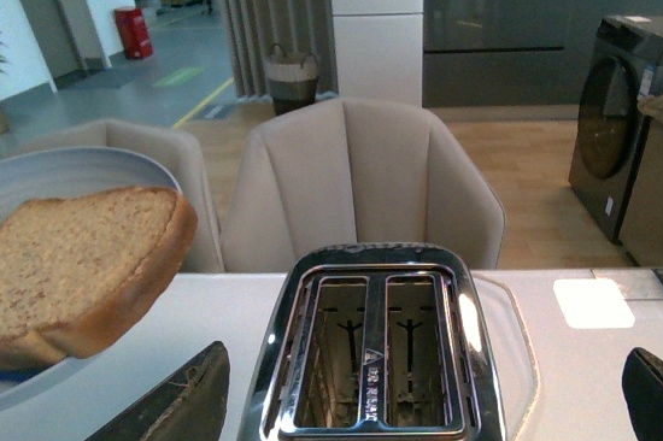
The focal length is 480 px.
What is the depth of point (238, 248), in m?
0.780
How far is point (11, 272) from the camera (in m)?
0.256
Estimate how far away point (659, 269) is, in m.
0.707
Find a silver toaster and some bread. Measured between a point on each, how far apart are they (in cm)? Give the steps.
Silver toaster: at (374, 433), depth ≈ 26.1 cm
Bread: at (87, 262), depth ≈ 25.1 cm
Difference in the image plane ≈ 17.8 cm
Depth difference = 26.1 − 25.1 = 1.0 cm
Total distance = √(difference in the image plane² + depth difference²) = √(17.8² + 1.0²) = 17.8 cm
